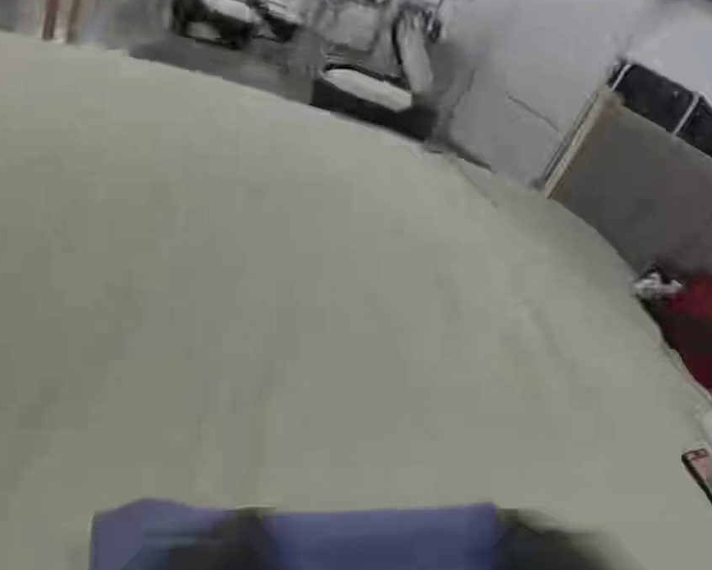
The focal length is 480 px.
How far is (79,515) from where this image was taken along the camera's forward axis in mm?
195

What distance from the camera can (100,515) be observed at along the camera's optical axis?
0.205m

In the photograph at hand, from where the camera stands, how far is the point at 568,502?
34.1 cm

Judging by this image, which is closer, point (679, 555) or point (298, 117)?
point (679, 555)

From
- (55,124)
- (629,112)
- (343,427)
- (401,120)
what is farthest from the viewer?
(401,120)

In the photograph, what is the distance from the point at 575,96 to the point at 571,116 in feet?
0.414

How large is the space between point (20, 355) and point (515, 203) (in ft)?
3.300

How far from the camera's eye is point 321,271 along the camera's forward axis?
47.5 cm

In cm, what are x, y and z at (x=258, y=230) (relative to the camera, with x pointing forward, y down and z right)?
(48.9, -5.7, -10.2)

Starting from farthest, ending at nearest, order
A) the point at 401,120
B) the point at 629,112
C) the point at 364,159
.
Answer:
the point at 401,120, the point at 629,112, the point at 364,159

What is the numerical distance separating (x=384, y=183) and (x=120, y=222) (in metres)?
0.464

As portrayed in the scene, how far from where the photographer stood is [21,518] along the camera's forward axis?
0.178 meters

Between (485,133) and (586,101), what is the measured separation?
797 mm

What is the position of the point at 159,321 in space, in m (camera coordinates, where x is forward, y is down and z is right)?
(0.328, 0.026, -0.143)

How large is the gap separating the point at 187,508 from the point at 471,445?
0.740 ft

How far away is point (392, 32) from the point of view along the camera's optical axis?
242.9cm

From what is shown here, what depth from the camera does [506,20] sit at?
296.3 cm

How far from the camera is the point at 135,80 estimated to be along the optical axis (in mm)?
741

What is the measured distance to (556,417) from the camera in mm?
432

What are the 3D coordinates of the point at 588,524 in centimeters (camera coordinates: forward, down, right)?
(32.7, 19.5, 18.9)

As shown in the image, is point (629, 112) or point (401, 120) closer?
point (629, 112)

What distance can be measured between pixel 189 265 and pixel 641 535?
0.469 meters

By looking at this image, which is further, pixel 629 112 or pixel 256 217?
pixel 629 112
